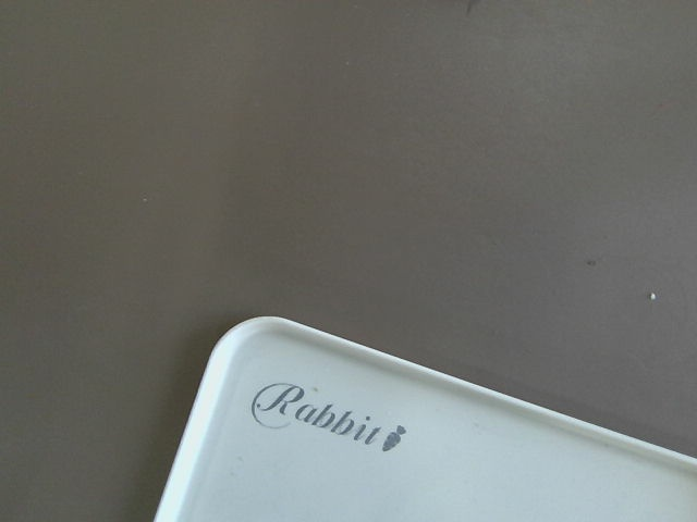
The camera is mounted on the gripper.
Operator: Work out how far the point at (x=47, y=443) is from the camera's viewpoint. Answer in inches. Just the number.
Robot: 11.8
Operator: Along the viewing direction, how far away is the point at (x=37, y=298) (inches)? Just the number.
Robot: 12.0
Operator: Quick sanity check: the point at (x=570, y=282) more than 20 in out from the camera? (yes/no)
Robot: no
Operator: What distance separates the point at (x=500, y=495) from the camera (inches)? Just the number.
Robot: 11.0
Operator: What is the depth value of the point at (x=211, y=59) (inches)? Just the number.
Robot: 12.0
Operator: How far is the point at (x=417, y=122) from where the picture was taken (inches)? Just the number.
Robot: 11.6
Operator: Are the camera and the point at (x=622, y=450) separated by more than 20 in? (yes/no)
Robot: no
